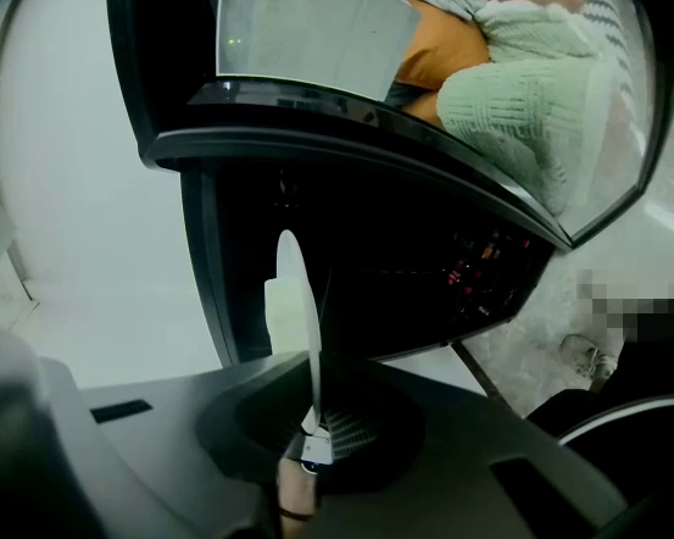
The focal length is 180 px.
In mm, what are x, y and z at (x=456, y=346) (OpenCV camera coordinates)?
(618, 400, 836)

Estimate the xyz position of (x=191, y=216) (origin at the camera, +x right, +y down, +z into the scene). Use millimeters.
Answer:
(-120, -44, 124)

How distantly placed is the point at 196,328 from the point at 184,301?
0.436 ft

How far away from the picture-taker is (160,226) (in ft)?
1.470

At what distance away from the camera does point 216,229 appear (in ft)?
0.443

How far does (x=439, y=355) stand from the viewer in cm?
78.6

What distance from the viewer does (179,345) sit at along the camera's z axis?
55.8cm

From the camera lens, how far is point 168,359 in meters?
0.502

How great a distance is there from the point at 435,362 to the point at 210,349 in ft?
3.155

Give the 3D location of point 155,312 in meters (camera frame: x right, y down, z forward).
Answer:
(-0.761, 0.193, 0.565)

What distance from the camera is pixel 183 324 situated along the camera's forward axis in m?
0.632

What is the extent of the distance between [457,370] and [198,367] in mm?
1089

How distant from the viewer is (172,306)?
1.915 ft

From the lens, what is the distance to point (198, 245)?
0.133 metres

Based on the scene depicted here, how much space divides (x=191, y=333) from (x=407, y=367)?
918mm

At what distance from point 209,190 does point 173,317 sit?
805 millimetres

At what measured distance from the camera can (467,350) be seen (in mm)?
819

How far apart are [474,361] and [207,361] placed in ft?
3.910
